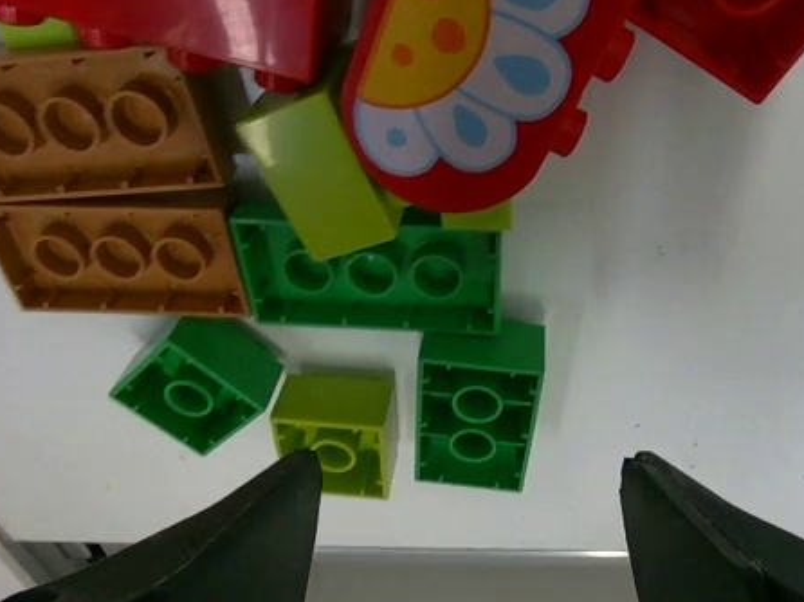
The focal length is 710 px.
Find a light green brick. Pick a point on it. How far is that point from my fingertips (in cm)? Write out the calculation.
Where the fingertips would meet: pixel (466, 468), depth ~ 14.9 cm
Light green brick: pixel (341, 213), depth ~ 14.1 cm
Forward = object depth - fingertip depth = 14.1 - 14.9 = -0.8 cm
Right of the fingertips ~ -2.5 cm
Down from the fingertips ~ -5.2 cm
Distance = sqrt(forward**2 + right**2 + down**2) = sqrt((-0.8)**2 + (-2.5)**2 + (-5.2)**2) = 5.8 cm
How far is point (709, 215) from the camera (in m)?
0.168
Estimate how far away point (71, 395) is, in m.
0.226
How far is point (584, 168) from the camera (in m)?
0.163
